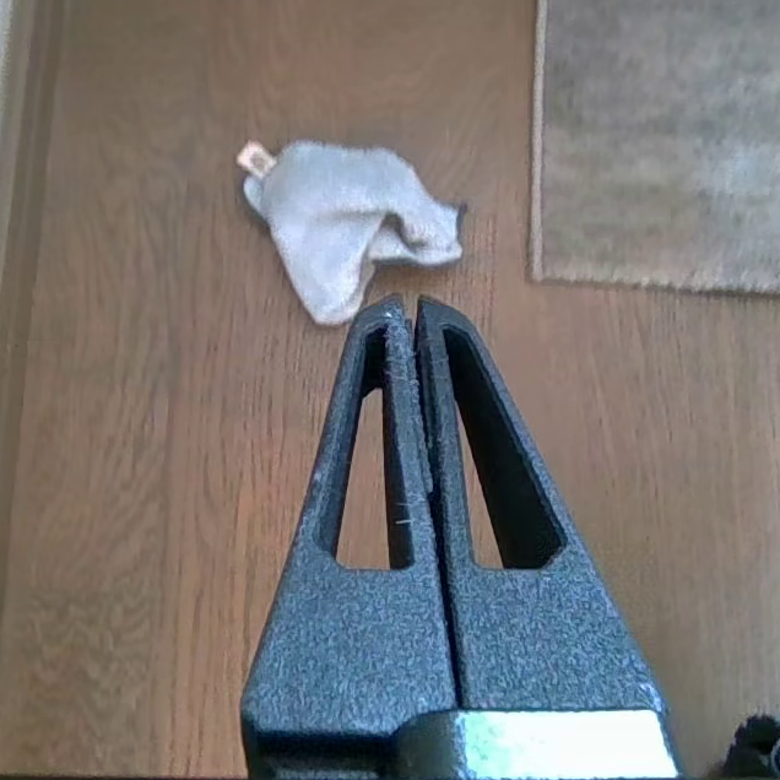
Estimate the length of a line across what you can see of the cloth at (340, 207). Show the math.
Actual size ≈ 11.8 cm
Edge pixels: (276, 244), (412, 168)
Apparent size = √((412 − 276)² + (244 − 168)²) = 156 px
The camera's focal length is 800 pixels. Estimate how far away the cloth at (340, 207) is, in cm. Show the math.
Distance = focal length × actual size / apparent size = 800 × 11.8 / 156 = 60.5 cm
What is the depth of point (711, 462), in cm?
64.0
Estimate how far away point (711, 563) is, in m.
0.63
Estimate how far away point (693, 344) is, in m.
0.65
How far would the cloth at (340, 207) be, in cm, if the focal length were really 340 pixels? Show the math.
Distance = focal length × actual size / apparent size = 340 × 11.8 / 156 = 25.7 cm
